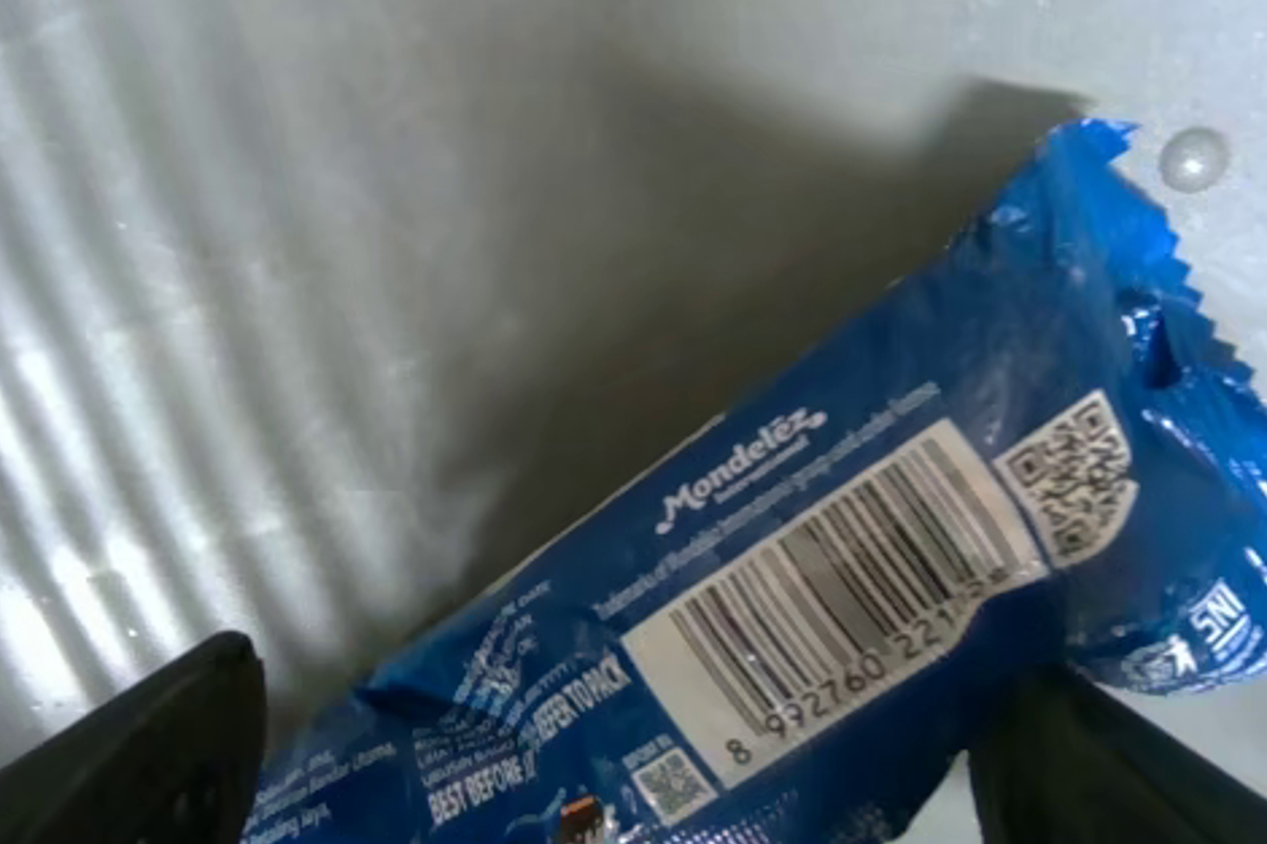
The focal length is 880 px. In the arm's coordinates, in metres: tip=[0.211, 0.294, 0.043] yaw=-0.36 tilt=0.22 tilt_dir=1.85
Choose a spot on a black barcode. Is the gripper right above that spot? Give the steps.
Black barcode: at (839, 605)
Going straight down, the gripper lands at: (597, 684)
Offset right in the picture: about 0.024 m
Offset up in the picture: about 0.015 m
Picture right, in the arm's axes = (cos(yaw), sin(yaw)) = (cos(-0.36), sin(-0.36)) = (0.936, -0.352)
Picture up, in the arm's axes = (-sin(yaw), cos(yaw)) = (0.352, 0.936)
Move = offset right * picture right + offset up * picture up = 0.024 * (0.936, -0.352) + 0.015 * (0.352, 0.936) = (0.028, 0.006) m
Target = tip + move = (0.211, 0.294) + (0.028, 0.006) = (0.239, 0.300) m
Length of the move = sqrt(0.028^2 + 0.006^2) = 0.029 m
Lined up (within 0.02 m)? 0.029 >= 0.02, so no
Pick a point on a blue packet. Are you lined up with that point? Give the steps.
Blue packet: at (1014, 492)
Going straight down, the gripper lands at: (597, 684)
Offset right in the picture: about 0.039 m
Offset up in the picture: about 0.027 m
Picture right, in the arm's axes = (cos(yaw), sin(yaw)) = (cos(-0.36), sin(-0.36)) = (0.936, -0.352)
Picture up, in the arm's axes = (-sin(yaw), cos(yaw)) = (0.352, 0.936)
Move = offset right * picture right + offset up * picture up = 0.039 * (0.936, -0.352) + 0.027 * (0.352, 0.936) = (0.046, 0.012) m
Target = tip + move = (0.211, 0.294) + (0.046, 0.012) = (0.257, 0.306) m
Length of the move = sqrt(0.046^2 + 0.012^2) = 0.048 m
Lined up (within 0.02 m)? 0.048 >= 0.02, so no
